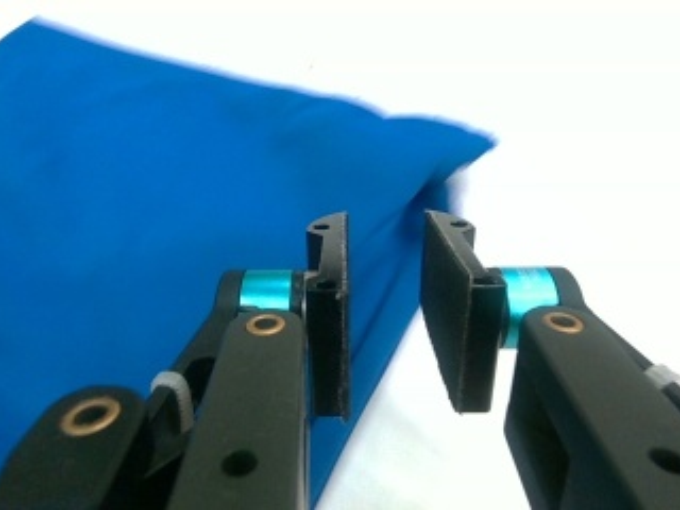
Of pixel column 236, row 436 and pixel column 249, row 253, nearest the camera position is pixel column 236, row 436.
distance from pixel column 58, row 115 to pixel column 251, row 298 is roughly 24.6 cm
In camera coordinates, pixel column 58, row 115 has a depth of 26.2 cm.
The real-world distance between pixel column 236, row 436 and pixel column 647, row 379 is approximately 5.1 cm.
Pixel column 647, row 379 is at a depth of 5.8 cm.
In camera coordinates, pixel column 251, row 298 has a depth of 8.4 cm.
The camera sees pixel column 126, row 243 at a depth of 19.7 cm.
